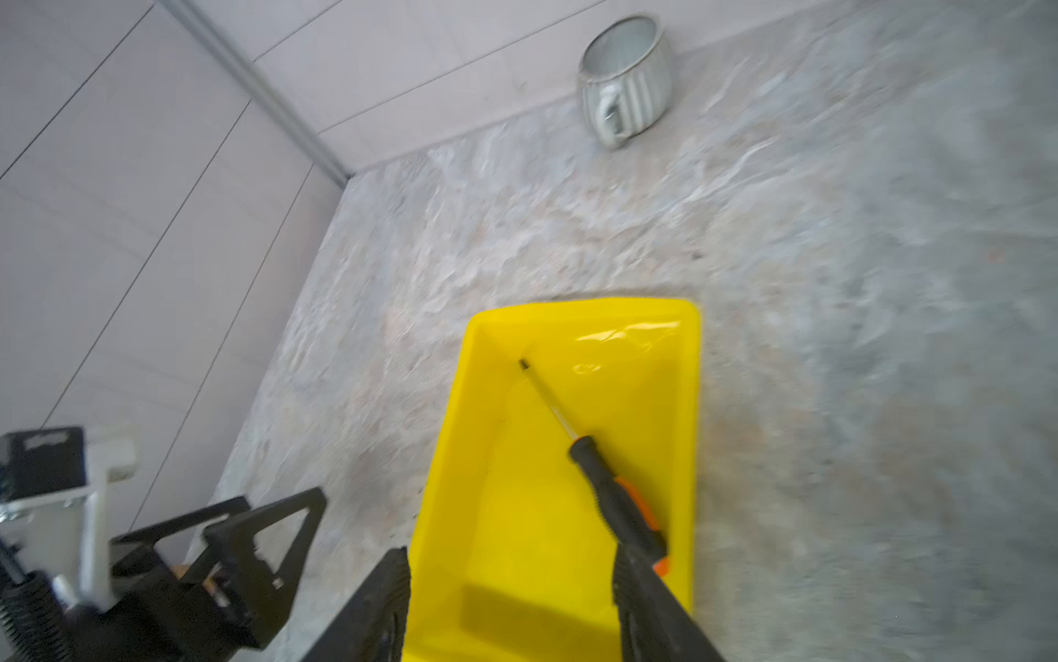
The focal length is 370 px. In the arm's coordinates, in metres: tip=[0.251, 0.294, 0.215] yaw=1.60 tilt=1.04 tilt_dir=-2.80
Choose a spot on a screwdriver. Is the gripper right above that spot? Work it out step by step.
Screwdriver: pixel (611, 492)
Going straight down, the gripper lands at: (657, 556)
Gap right in the picture ≈ -0.023 m
Gap up in the picture ≈ 0.038 m
Picture right, in the arm's axes = (cos(yaw), sin(yaw)) = (cos(1.60), sin(1.60)) = (-0.029, 1.000)
Picture up, in the arm's axes = (-sin(yaw), cos(yaw)) = (-1.000, -0.029)
Move = gap right × picture right + gap up × picture up = -0.023 × (-0.029, 1.000) + 0.038 × (-1.000, -0.029) = (-0.037, -0.024) m
Target = tip + move = (0.251, 0.294) + (-0.037, -0.024) = (0.214, 0.270) m
Distance to move = √((-0.037)² + (-0.024)²) = 0.044 m
Lined up (within 0.02 m)? 0.044 ≥ 0.02, so no
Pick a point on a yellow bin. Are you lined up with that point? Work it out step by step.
Yellow bin: pixel (452, 459)
Going straight down, the gripper lands at: (657, 556)
Gap right in the picture ≈ -0.138 m
Gap up in the picture ≈ 0.062 m
Picture right, in the arm's axes = (cos(yaw), sin(yaw)) = (cos(1.60), sin(1.60)) = (-0.029, 1.000)
Picture up, in the arm's axes = (-sin(yaw), cos(yaw)) = (-1.000, -0.029)
Move = gap right × picture right + gap up × picture up = -0.138 × (-0.029, 1.000) + 0.062 × (-1.000, -0.029) = (-0.058, -0.140) m
Target = tip + move = (0.251, 0.294) + (-0.058, -0.140) = (0.193, 0.154) m
Distance to move = √((-0.058)² + (-0.140)²) = 0.152 m
Lined up (within 0.02 m)? 0.152 ≥ 0.02, so no
